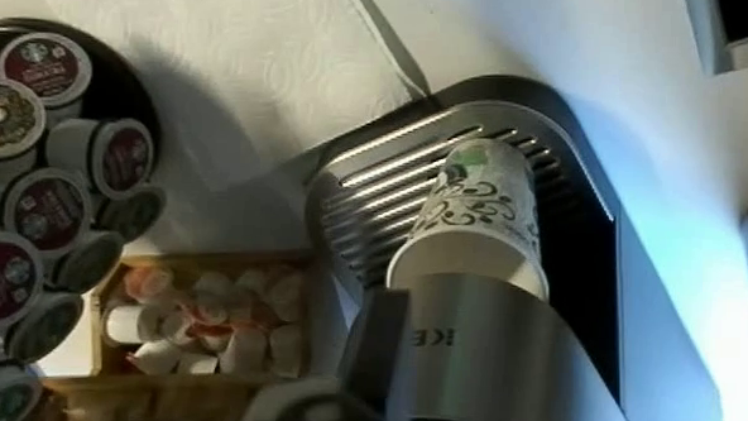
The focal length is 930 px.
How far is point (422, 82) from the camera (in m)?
0.593
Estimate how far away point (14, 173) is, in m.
0.503
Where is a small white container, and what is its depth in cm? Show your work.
Position in the image: (104, 152)
Endpoints: (100, 122), (100, 195)
Apparent span = 195 − 122 = 73 px
Actual span ≈ 4.4 cm
Distance = focal length × actual span / apparent span = 930 × 4.4 / 73 = 56.1 cm
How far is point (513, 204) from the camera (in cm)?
51.3
